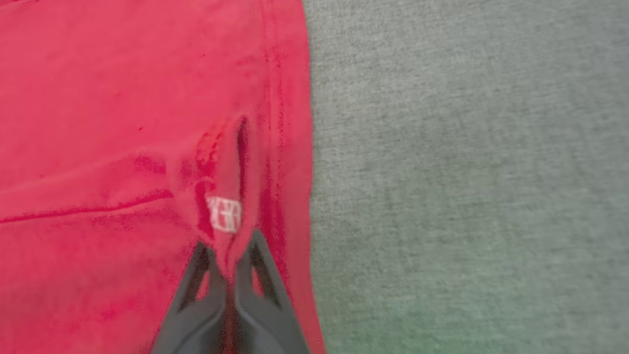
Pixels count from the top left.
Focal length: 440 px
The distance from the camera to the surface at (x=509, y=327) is 5 in.
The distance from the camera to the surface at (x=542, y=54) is 7 in.
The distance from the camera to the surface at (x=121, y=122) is 6 in.
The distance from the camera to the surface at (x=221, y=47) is 7 in.
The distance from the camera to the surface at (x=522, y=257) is 5 in.
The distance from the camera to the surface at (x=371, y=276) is 5 in.
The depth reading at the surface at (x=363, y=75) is 7 in.
